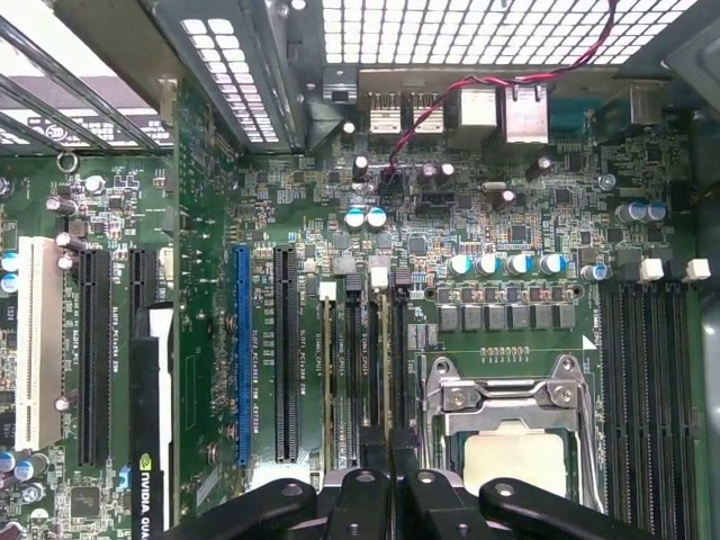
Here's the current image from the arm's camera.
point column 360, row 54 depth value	157 millimeters.
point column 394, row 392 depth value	192 millimeters.
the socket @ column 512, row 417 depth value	189 millimeters.
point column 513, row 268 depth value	192 millimeters.
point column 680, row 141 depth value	205 millimeters.
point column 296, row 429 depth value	189 millimeters.
